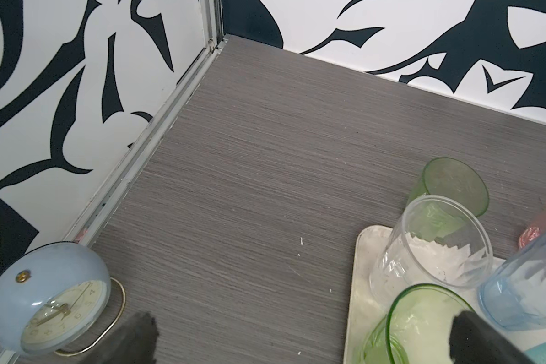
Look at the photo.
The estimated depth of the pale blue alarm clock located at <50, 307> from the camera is 26.1 cm.
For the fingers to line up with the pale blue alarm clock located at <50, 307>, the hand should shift 21.2 cm to the left.
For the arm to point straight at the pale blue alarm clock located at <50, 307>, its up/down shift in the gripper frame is 13.7 cm down.
